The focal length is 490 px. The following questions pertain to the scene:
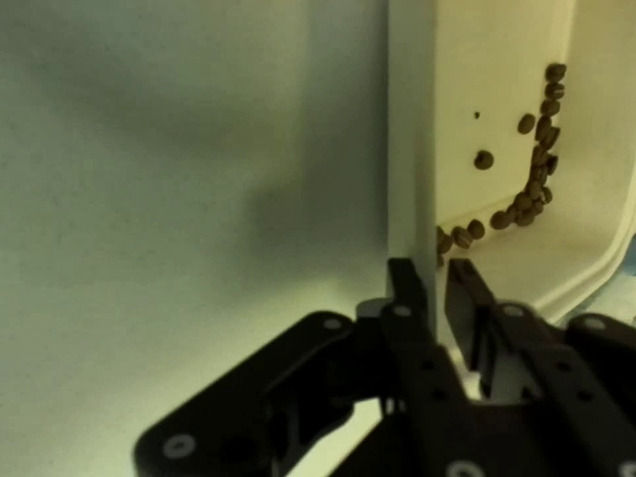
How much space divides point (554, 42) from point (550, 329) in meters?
0.138

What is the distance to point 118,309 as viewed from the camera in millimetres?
135

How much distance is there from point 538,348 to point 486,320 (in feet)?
0.103

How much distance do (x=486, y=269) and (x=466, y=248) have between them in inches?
0.51

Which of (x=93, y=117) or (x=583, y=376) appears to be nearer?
(x=583, y=376)

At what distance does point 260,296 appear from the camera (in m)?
0.164

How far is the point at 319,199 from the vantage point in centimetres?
16.5

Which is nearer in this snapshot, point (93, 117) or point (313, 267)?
point (93, 117)

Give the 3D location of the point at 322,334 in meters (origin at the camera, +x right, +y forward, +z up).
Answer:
(0.001, 0.115, -0.023)

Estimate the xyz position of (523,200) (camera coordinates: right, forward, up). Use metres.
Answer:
(0.097, 0.227, 0.018)

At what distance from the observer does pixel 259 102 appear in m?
0.139

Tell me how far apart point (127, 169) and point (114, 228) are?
0.61 inches

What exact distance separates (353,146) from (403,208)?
0.029 meters

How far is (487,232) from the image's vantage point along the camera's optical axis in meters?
0.223

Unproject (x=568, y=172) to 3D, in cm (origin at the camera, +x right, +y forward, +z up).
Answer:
(11.9, 22.5, 3.1)

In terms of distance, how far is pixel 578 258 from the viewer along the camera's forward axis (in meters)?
0.216

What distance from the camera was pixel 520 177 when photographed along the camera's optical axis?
22.4 cm

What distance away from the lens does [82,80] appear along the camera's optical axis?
11.1 centimetres

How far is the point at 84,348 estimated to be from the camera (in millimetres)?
133

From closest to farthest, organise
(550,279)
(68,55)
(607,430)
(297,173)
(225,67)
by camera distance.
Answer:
1. (607,430)
2. (68,55)
3. (225,67)
4. (297,173)
5. (550,279)

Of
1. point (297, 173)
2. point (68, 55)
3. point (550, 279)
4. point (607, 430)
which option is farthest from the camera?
point (550, 279)

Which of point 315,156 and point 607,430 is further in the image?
point 315,156
